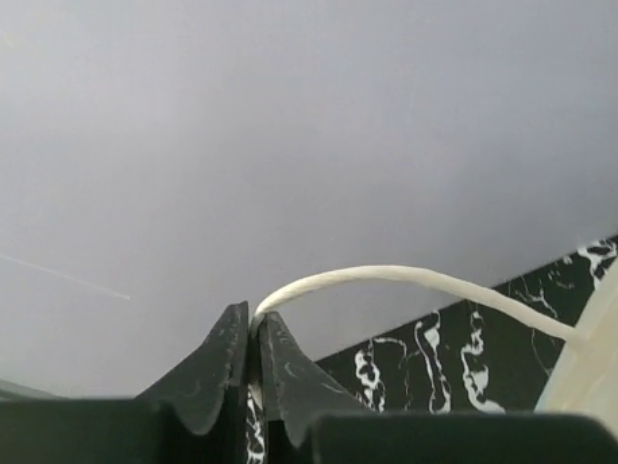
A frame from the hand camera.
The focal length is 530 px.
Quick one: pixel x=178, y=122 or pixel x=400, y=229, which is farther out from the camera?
pixel x=400, y=229

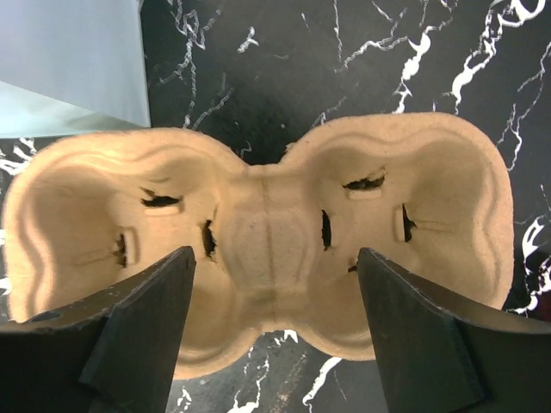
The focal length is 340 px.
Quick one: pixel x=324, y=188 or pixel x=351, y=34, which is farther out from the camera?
pixel x=351, y=34

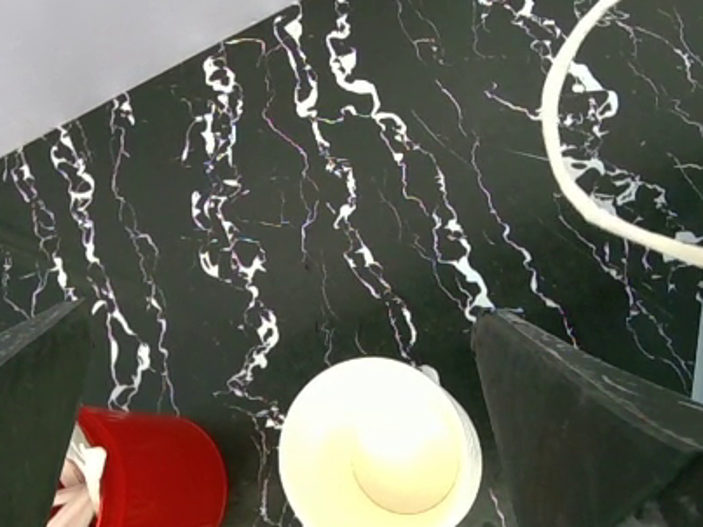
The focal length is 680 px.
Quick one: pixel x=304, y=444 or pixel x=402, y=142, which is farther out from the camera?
pixel x=402, y=142

